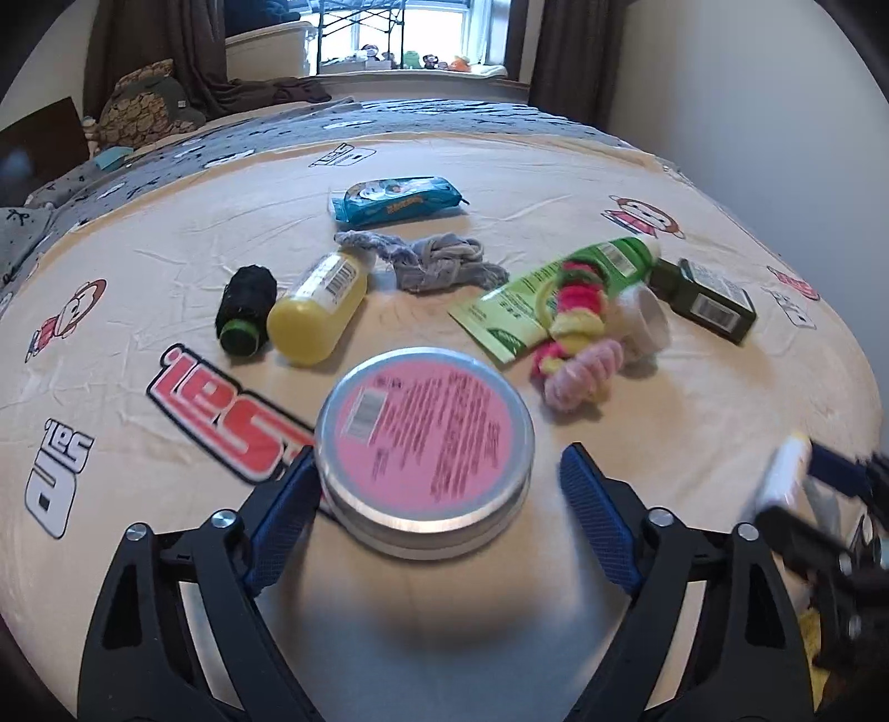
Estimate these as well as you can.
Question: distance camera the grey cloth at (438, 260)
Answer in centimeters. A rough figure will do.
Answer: 17 centimeters, roughly.

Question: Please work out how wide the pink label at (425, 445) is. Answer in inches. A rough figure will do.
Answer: About 2 inches across.

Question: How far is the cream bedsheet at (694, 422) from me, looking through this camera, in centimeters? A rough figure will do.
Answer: I'd estimate 13 centimeters.

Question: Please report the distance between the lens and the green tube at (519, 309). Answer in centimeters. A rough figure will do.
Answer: It's 17 centimeters away.

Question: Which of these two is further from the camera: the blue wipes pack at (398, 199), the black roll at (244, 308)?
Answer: Looks like the blue wipes pack.

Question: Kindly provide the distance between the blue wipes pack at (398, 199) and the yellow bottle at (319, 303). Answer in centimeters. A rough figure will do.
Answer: They're about 13 centimeters apart.

